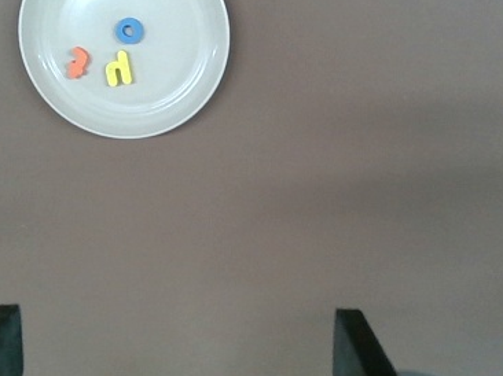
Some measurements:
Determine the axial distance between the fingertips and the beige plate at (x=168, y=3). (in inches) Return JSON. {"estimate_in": 14.6}
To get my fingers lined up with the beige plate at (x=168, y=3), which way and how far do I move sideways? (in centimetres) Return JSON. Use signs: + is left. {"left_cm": 3.4}
